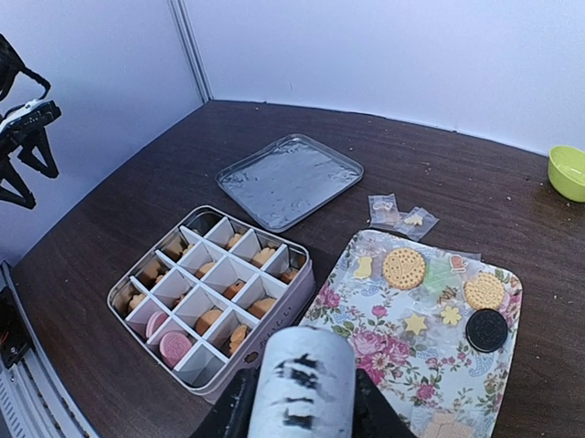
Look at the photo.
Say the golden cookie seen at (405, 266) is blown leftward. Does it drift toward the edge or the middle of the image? The middle.
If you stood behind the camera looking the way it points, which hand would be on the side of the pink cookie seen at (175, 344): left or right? Left.
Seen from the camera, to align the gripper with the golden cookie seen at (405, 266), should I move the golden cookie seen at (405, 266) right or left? Left.
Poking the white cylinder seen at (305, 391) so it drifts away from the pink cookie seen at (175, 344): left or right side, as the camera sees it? Left.
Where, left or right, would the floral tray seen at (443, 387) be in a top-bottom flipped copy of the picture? Right.
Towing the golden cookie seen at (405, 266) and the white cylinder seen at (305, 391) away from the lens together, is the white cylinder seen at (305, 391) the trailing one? Yes.
